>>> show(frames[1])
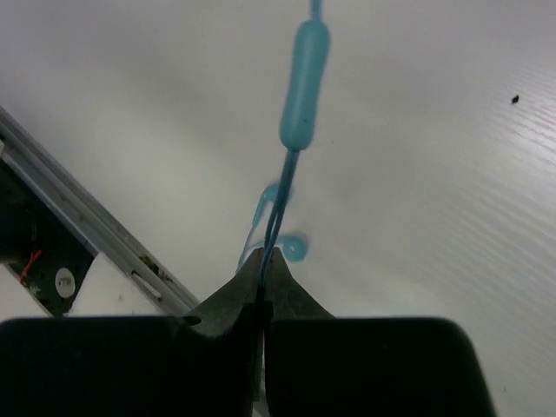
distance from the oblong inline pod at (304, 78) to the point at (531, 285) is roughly 18.3 centimetres
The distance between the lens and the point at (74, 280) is 33.7 centimetres.
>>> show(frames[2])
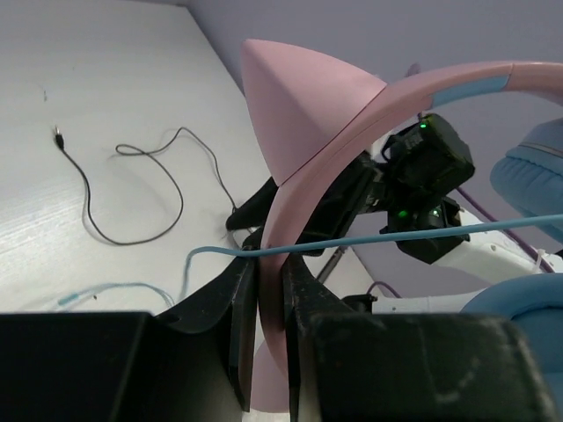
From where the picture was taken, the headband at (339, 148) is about 10.6 centimetres away.
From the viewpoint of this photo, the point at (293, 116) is 11.0 centimetres away.
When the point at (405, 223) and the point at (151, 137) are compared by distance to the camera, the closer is the point at (405, 223).
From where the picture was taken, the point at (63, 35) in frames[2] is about 54.9 centimetres away.
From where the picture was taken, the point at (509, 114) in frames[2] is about 60.5 centimetres away.
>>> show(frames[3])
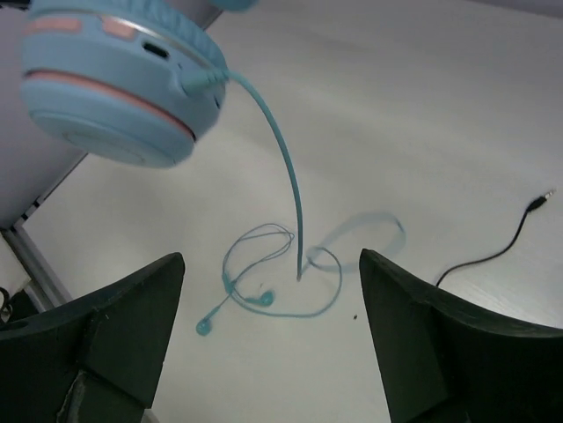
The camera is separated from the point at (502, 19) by 46.7 centimetres.
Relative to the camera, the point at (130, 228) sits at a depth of 51.7 centimetres.
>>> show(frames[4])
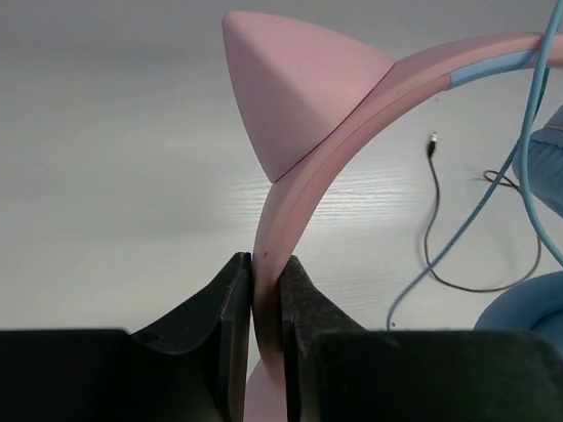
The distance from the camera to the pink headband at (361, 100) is 10.7 centimetres.
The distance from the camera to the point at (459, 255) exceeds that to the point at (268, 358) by 36.3 centimetres.
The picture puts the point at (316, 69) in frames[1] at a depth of 23.1 centimetres.
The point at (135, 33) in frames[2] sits 66.7 centimetres from the camera.
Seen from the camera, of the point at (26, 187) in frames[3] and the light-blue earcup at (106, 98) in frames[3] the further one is the point at (26, 187) in frames[3].
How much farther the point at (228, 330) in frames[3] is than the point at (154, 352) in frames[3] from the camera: 29.2 centimetres.
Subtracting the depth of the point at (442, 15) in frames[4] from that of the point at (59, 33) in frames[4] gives -10.9 centimetres.
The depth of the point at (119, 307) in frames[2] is 44.5 centimetres.
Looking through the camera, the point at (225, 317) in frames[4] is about 8.8 centimetres away.
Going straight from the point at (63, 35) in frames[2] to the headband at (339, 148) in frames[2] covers 63.9 centimetres.
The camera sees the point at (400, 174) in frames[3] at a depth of 42.0 centimetres.
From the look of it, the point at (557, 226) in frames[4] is 52.6 centimetres from the camera.
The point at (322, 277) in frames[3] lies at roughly 39.8 centimetres from the camera.
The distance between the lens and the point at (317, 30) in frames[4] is 11.5 centimetres.
